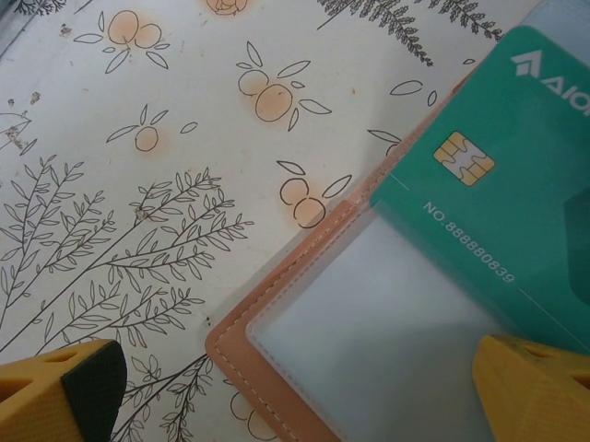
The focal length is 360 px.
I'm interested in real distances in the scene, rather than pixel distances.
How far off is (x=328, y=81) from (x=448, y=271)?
0.220 ft

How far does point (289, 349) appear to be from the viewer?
0.098m

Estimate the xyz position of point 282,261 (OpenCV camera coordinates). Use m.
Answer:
(-0.003, 0.012, 0.108)

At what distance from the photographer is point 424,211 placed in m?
0.092

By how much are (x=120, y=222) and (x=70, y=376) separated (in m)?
0.053

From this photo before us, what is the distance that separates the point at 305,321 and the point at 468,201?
51 millimetres

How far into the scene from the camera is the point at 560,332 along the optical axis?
8.2 cm

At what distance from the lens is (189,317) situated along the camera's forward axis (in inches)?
4.30

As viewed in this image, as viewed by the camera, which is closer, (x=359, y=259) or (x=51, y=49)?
(x=359, y=259)

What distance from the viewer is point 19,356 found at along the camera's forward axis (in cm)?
11.4

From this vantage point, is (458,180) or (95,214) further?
(95,214)

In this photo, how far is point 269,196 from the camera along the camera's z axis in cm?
11.1

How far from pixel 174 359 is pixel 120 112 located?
82 mm

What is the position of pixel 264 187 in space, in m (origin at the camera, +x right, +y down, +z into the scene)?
(-0.008, -0.010, 0.112)

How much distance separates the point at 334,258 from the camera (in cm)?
10.0

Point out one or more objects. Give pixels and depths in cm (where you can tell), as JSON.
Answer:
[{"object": "green credit card", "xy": [498, 175]}, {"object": "frosted pocket", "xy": [387, 331], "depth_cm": 9.5}]

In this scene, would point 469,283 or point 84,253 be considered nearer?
point 469,283

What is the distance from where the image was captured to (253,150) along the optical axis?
0.373 ft
